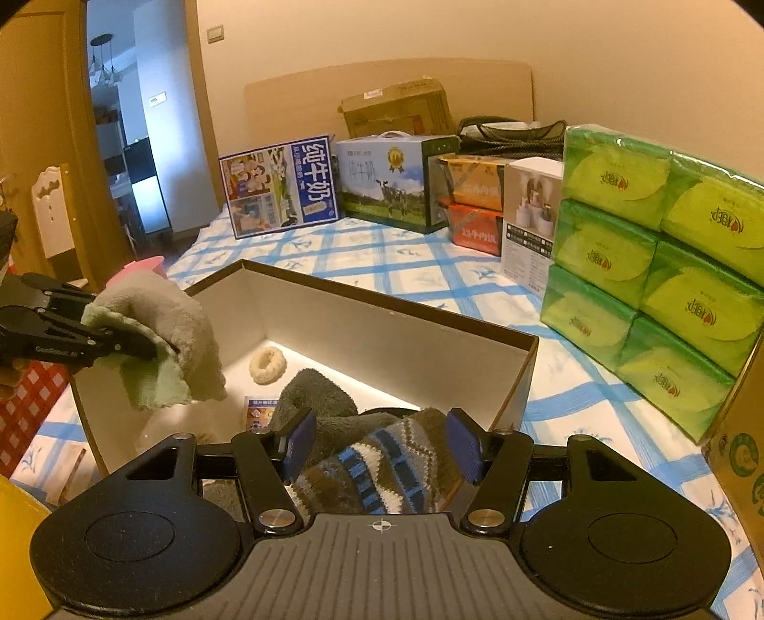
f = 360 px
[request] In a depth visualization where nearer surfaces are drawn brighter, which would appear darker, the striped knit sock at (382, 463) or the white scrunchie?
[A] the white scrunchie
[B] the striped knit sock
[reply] A
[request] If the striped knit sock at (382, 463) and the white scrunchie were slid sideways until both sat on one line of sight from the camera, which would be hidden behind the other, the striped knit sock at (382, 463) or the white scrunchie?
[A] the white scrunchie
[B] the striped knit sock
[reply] A
